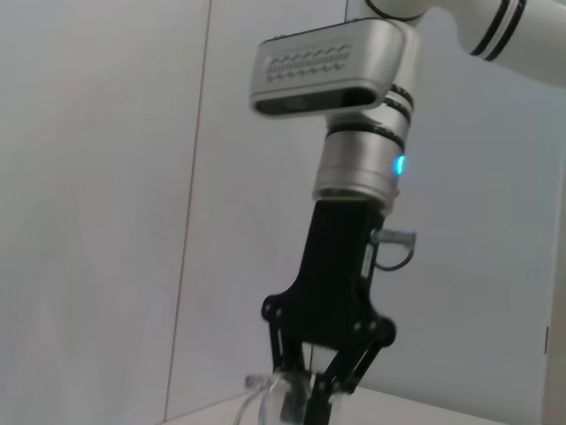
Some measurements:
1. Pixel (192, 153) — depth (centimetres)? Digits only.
71.6
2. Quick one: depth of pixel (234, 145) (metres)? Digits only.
0.794
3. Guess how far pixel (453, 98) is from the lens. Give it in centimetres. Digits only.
95.3
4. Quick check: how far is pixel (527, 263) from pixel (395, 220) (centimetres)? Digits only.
22.6
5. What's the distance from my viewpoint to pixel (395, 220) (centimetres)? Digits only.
98.5
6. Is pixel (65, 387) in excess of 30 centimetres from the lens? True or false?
True.
